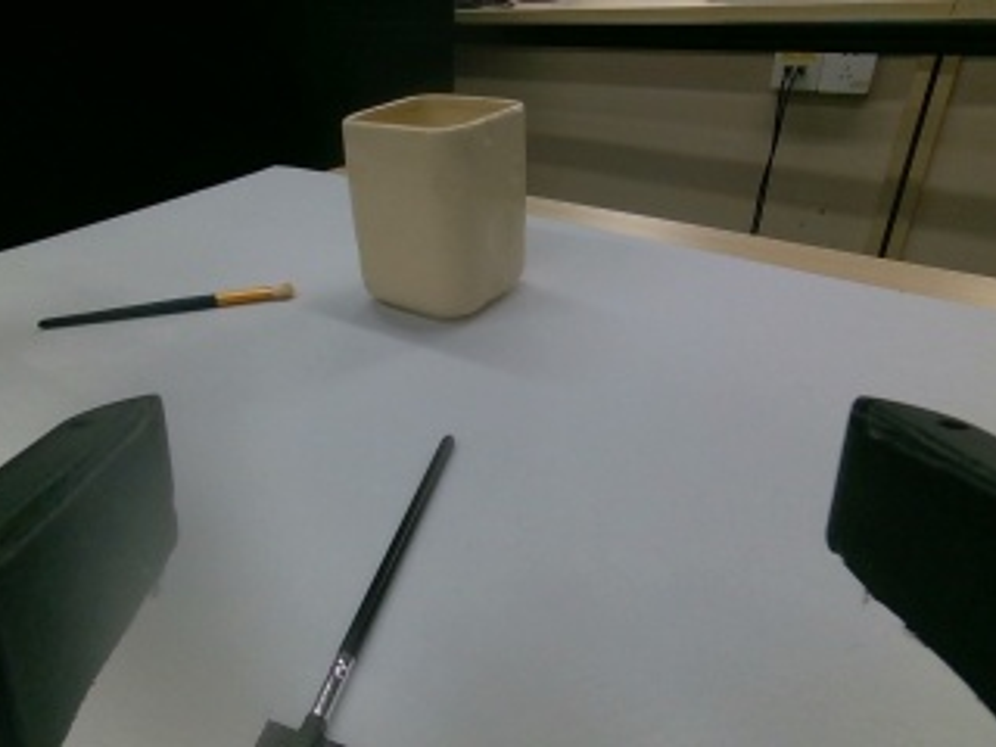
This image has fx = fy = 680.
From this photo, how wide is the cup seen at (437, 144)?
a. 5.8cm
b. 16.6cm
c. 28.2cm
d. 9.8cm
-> d
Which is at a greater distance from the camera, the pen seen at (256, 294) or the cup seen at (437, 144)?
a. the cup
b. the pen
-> b
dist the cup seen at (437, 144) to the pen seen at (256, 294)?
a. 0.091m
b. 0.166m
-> b
